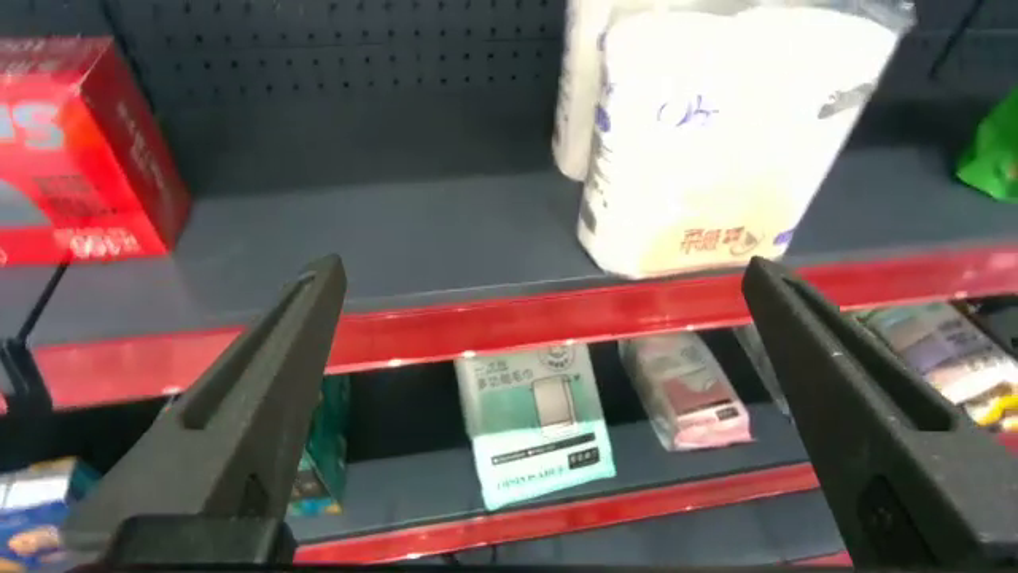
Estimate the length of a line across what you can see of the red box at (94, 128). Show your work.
True size ≈ 13.4 cm
Opposite edges: (94, 38), (94, 258)
Apparent size = 258 − 38 = 220 px
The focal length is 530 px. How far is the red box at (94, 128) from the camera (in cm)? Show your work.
Distance = focal length × true size / apparent size = 530 × 13.4 / 220 = 32.3 cm
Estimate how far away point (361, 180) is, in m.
0.424
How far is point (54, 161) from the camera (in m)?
0.296
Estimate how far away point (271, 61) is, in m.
0.476
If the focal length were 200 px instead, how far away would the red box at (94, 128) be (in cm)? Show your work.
Distance = focal length × true size / apparent size = 200 × 13.4 / 220 = 12.2 cm
